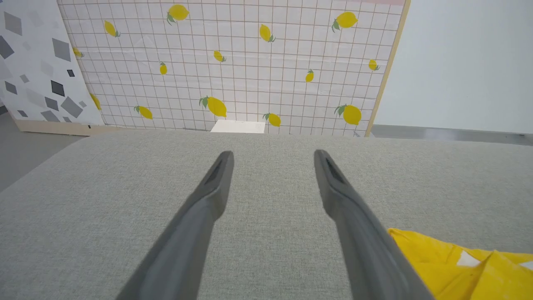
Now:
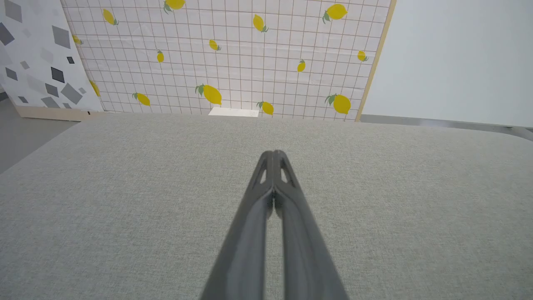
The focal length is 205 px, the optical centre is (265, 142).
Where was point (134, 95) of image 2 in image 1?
[136, 108]
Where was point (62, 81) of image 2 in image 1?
[62, 94]
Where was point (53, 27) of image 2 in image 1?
[53, 40]
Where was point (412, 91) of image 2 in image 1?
[424, 100]
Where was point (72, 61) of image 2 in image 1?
[73, 74]
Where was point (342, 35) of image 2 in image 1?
[353, 43]
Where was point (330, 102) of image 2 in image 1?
[340, 113]
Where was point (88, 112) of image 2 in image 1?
[89, 126]
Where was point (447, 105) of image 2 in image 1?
[461, 114]
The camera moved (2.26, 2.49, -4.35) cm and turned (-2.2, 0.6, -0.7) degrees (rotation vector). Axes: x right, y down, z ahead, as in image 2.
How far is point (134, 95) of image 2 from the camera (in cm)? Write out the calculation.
Match in image 1: (136, 108)
Lens distortion: small
With the camera's turn undone = (136, 108) rotated by (2.2, -0.6, 0.7) degrees = (133, 98)
Parallax in y = 98 - 95 = 3 px, too small to triangulate
Depth ≈ 96.6 cm
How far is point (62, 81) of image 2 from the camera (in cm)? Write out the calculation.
Match in image 1: (62, 94)
Lens distortion: too large to triangulate
Depth ≈ 94.4 cm
